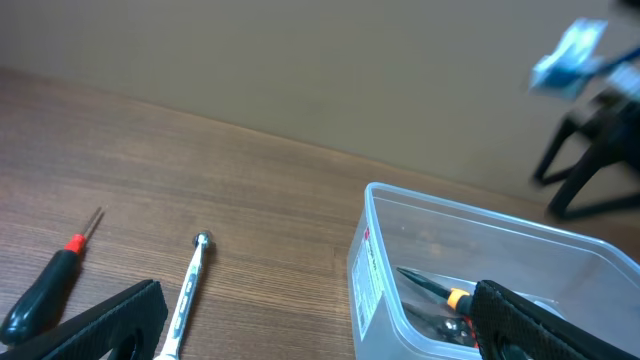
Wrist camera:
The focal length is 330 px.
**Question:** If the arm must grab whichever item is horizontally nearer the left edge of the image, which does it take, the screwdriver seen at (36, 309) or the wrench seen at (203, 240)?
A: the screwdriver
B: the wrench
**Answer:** A

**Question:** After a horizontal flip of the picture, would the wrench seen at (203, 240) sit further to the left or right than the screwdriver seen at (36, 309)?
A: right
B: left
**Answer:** B

